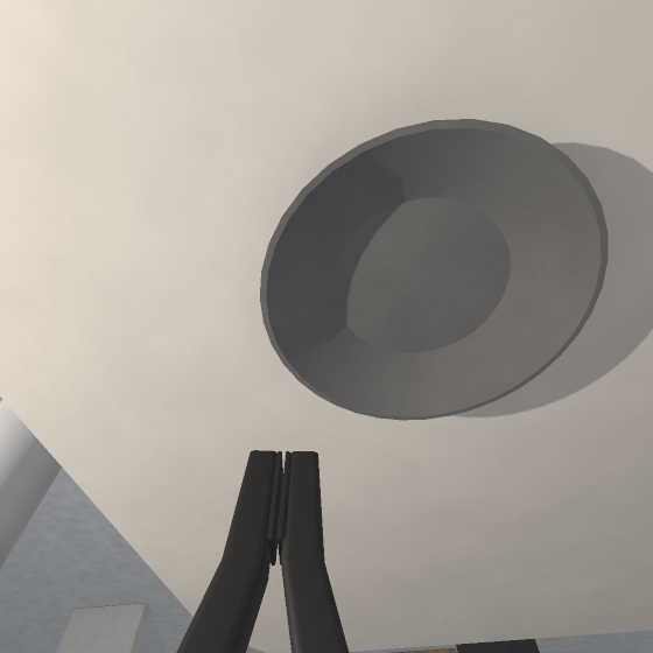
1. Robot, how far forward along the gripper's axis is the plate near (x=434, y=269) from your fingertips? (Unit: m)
Roughly 0.112 metres.
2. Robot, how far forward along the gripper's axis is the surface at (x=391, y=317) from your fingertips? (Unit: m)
Roughly 0.111 metres.
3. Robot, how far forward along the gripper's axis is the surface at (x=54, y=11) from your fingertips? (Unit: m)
Roughly 0.117 metres.
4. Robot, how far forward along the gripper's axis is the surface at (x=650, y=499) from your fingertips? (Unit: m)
Roughly 0.112 metres.
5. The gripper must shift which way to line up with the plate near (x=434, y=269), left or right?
Confirmed: right.
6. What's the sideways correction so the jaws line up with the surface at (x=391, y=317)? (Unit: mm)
About 46 millimetres right, I think.
